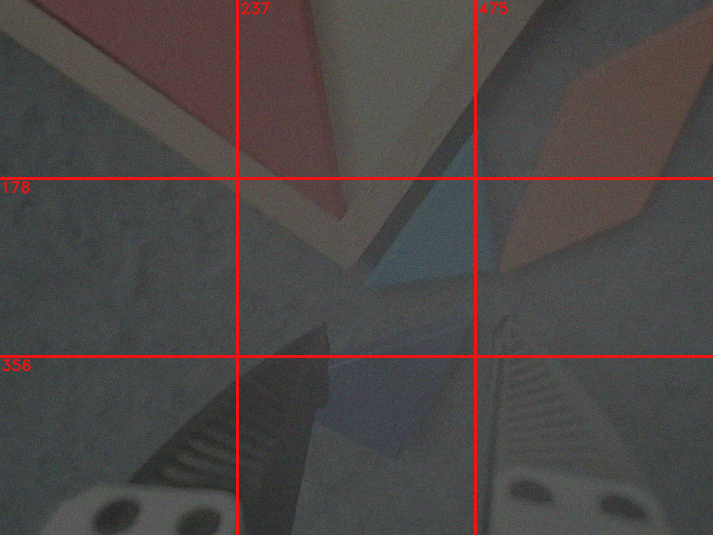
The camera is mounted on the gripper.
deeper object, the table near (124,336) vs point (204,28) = The table near (124,336).
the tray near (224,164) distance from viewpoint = 0.13 metres.
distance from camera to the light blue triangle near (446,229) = 0.12 metres.
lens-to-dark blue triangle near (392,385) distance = 0.14 metres.
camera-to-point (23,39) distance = 0.13 metres.
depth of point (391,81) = 0.12 metres.
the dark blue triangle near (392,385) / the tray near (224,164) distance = 0.07 metres.
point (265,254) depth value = 0.14 metres.
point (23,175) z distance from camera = 0.15 metres.
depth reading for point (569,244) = 0.12 metres.
